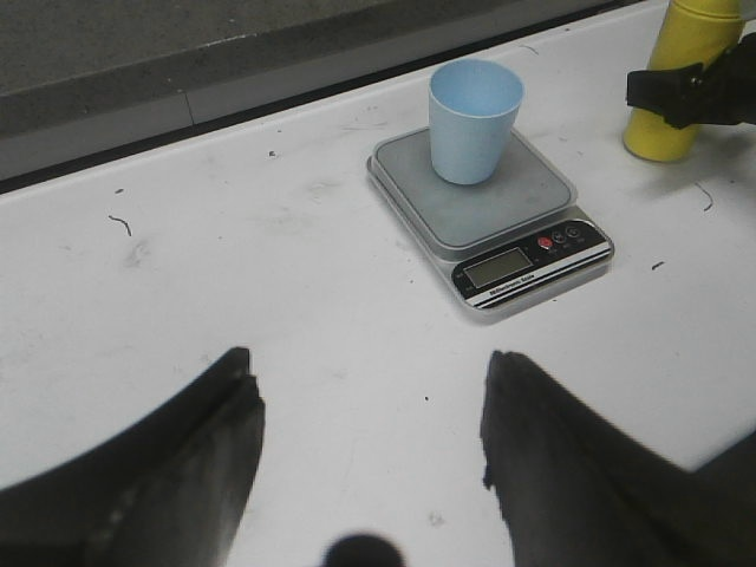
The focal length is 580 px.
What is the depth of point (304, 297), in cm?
47.2
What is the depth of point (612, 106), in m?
0.64
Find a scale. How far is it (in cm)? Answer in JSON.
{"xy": [510, 241], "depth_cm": 48.1}
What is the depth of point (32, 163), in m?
0.54
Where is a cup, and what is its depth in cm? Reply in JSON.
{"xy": [474, 93], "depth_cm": 48.9}
